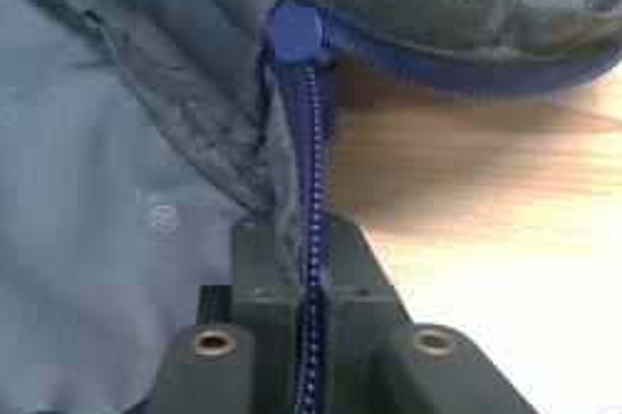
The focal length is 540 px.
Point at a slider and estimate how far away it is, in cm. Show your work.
Location: (291, 30)
Endpoints: (266, 30), (323, 30)
Apparent span = 323 - 266 = 57 px
Real span: about 1.0 cm
Depth = focal length * real span / apparent span = 540 * 1.0 / 57 = 9.5 cm
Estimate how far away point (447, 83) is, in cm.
10.8
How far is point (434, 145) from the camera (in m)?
0.137
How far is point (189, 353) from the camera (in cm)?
6.9
